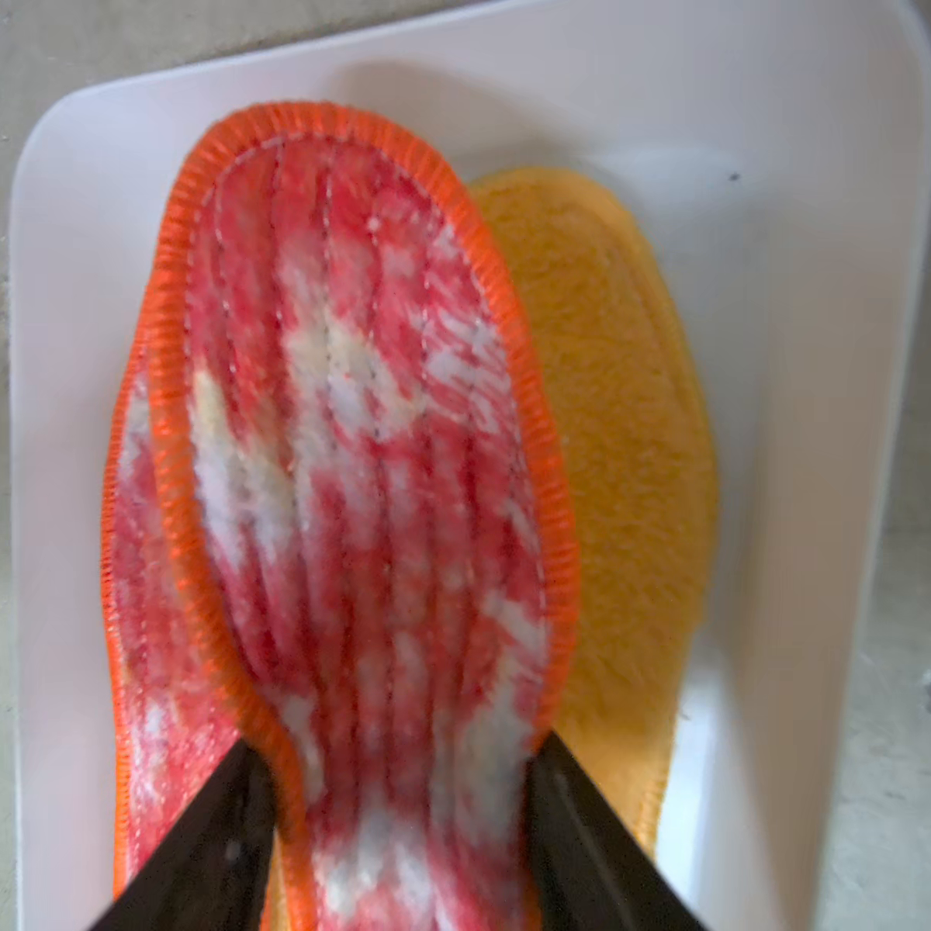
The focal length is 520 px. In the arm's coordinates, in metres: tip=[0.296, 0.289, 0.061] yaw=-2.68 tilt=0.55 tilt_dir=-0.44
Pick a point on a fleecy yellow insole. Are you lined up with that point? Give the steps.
Fleecy yellow insole: at (617, 402)
Where the gripper would land: (395, 762)
Gap right in the picture: about 0.037 m
Gap up in the picture: about 0.063 m
Picture right, in the arm's axes = (cos(yaw), sin(yaw)) = (cos(-2.68), sin(-2.68)) = (-0.895, -0.445)
Picture up, in the arm's axes = (-sin(yaw), cos(yaw)) = (0.445, -0.895)
Move = gap right * picture right + gap up * picture up = 0.037 * (-0.895, -0.445) + 0.063 * (0.445, -0.895) = (-0.005, -0.073) m
Goal = tip + move = (0.296, 0.289) + (-0.005, -0.073) = (0.291, 0.216) m
Distance to move = sqrt((-0.005)^2 + (-0.073)^2) = 0.073 m
Lined up (within 0.02 m)? 0.073 >= 0.02, so no
